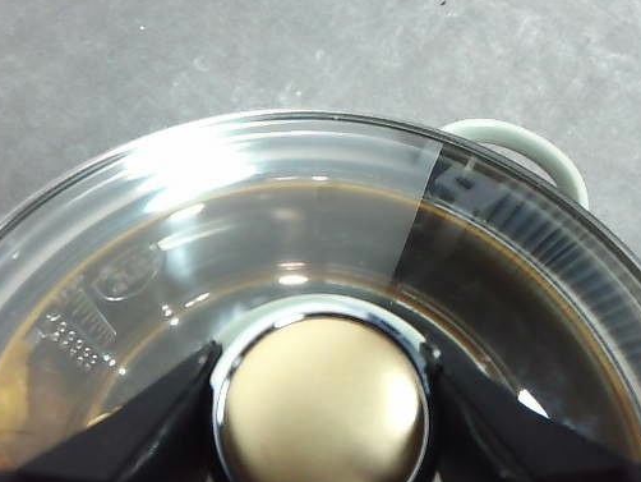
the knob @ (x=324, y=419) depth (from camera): 0.101 meters
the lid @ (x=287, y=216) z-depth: 0.220 meters
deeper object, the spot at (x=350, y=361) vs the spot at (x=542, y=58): the spot at (x=542, y=58)
